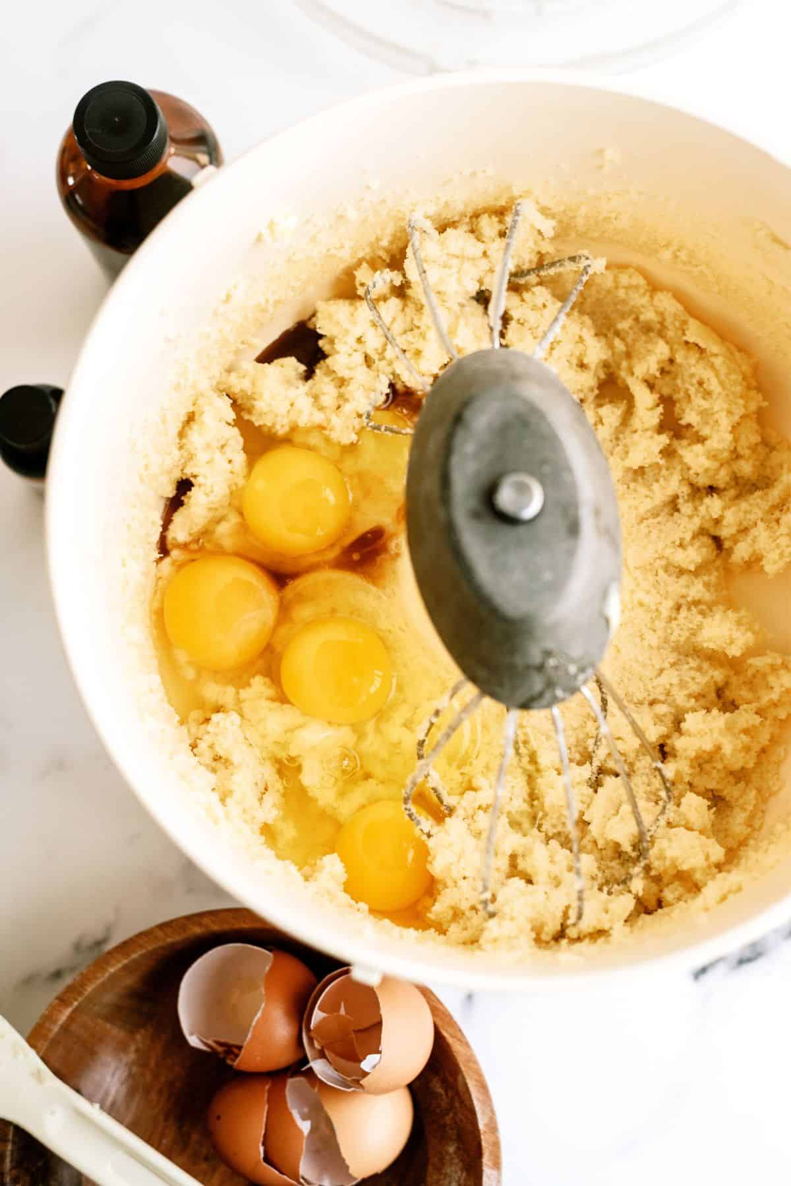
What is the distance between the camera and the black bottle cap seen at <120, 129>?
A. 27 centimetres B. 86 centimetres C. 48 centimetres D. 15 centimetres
C.
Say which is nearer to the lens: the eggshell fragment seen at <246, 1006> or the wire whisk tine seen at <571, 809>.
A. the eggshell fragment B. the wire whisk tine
B.
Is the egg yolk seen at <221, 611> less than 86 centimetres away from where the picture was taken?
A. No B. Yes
B.
